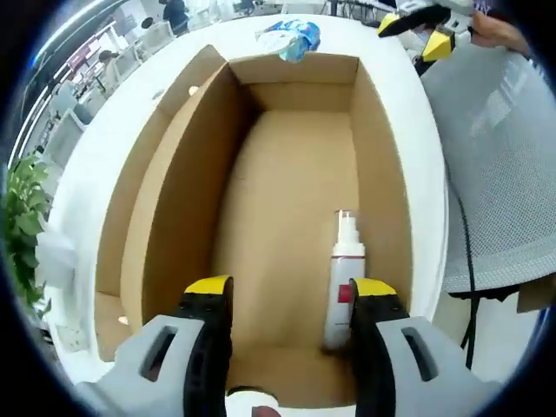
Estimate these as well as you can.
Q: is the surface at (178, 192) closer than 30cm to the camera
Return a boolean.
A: true
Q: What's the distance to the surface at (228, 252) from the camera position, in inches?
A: approximately 6.8in
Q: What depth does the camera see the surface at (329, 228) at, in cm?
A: approximately 17.6cm
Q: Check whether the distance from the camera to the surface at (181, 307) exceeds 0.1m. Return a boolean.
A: false
